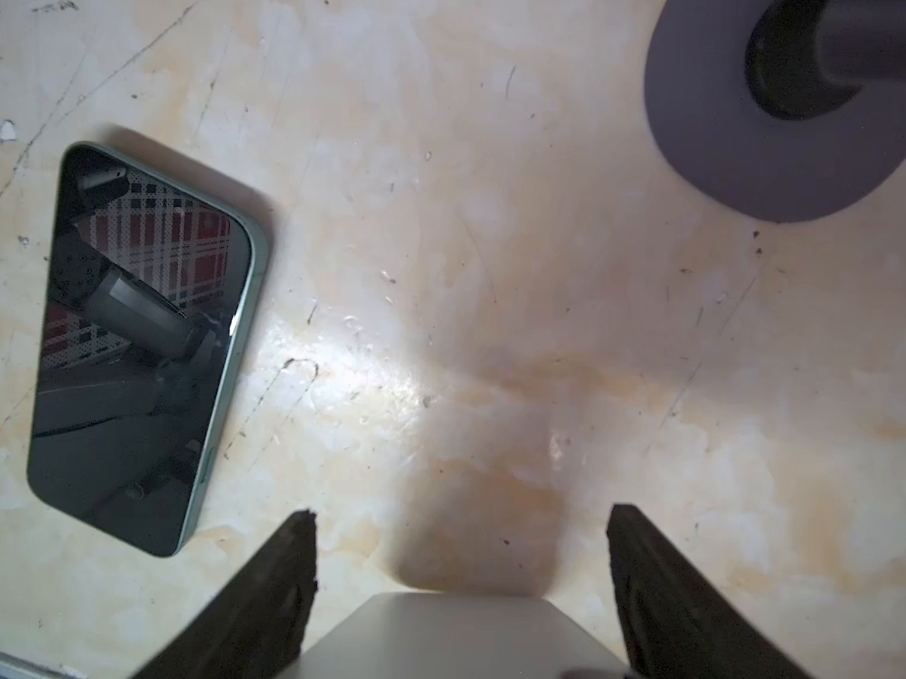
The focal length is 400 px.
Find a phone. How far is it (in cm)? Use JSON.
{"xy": [157, 256], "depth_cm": 13.8}
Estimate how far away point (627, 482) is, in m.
0.151
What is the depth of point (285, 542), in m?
0.082
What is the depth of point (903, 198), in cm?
12.1
